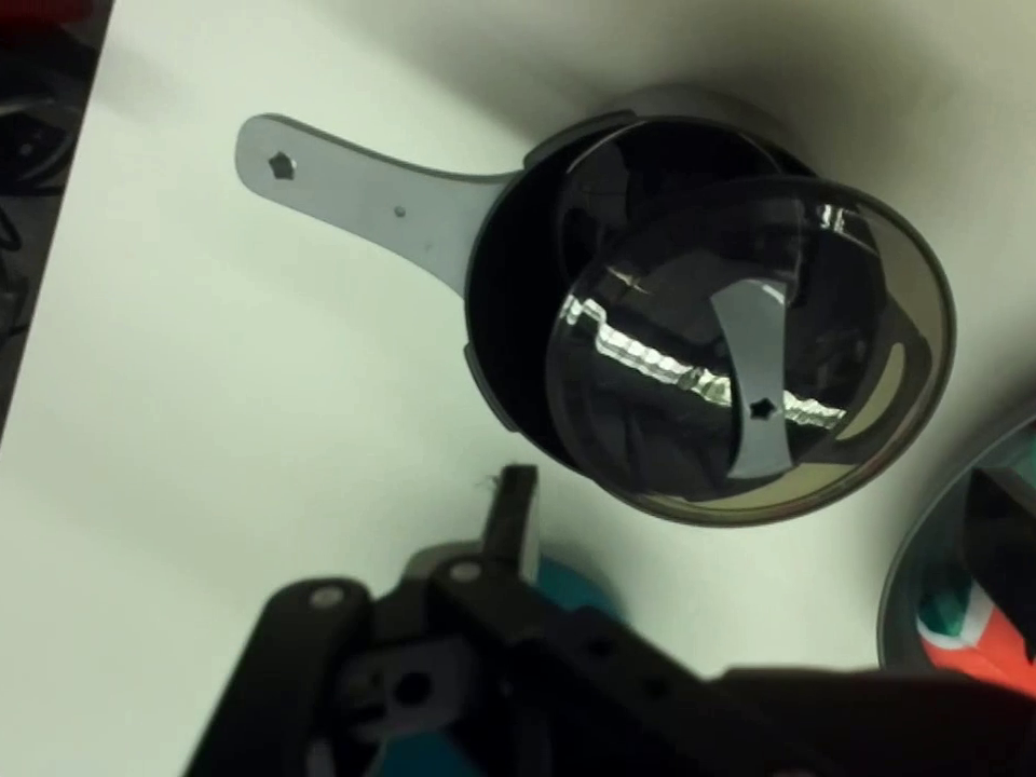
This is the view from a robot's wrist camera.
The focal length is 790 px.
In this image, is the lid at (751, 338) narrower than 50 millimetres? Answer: no
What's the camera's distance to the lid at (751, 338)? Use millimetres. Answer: roughly 203 millimetres
